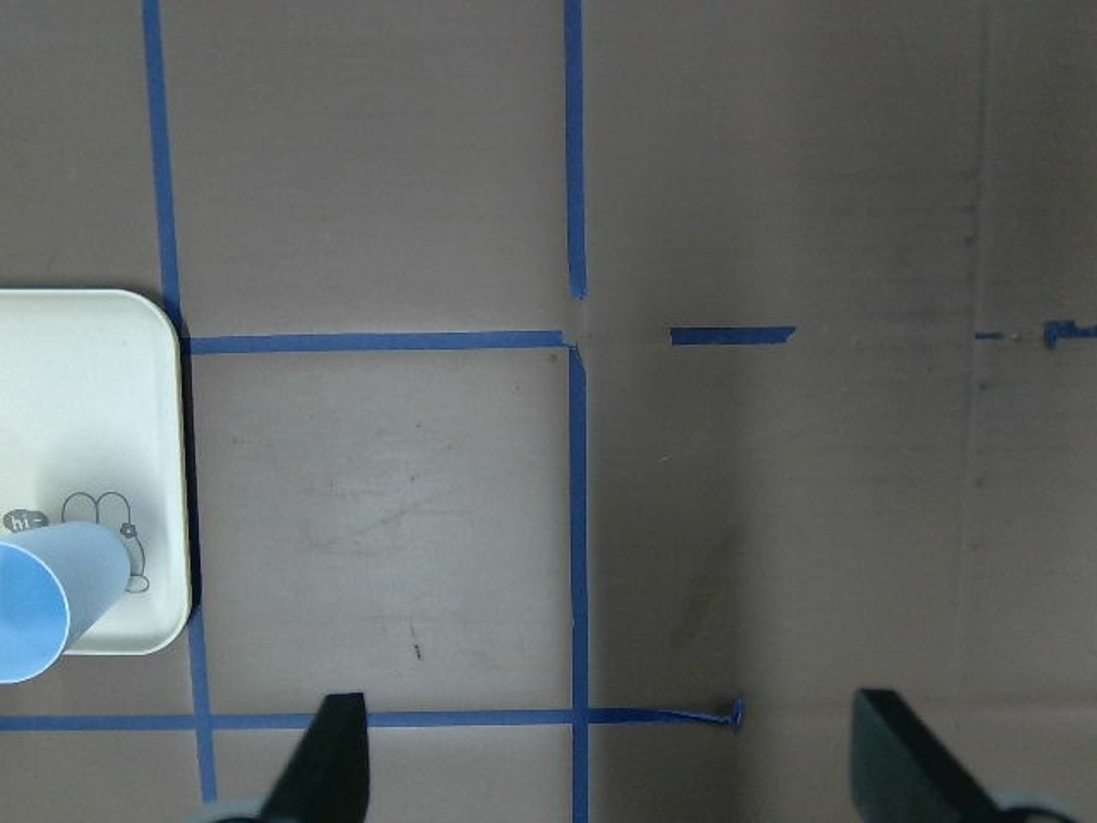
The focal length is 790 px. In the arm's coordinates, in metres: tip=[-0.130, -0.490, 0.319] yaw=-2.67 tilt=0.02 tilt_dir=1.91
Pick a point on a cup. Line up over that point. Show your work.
Cup: at (62, 573)
Where the gripper would land: (574, 441)
Offset right in the image ≈ -0.271 m
Offset up in the image ≈ -0.055 m
Image right, in the arm's axes = (cos(yaw), sin(yaw)) = (cos(-2.67), sin(-2.67)) = (-0.891, -0.454)
Image up, in the arm's axes = (-sin(yaw), cos(yaw)) = (0.454, -0.891)
Move = offset right × image right + offset up × image up = -0.271 × (-0.891, -0.454) + (-0.055) × (0.454, -0.891) = (0.216, 0.172) m
Goal = tip + move = (-0.130, -0.490) + (0.216, 0.172) = (0.086, -0.318) m
Length of the move = √(0.216² + 0.172²) = 0.276 m
Already lined up (within 0.02 m)? 0.276 ≥ 0.02, so no
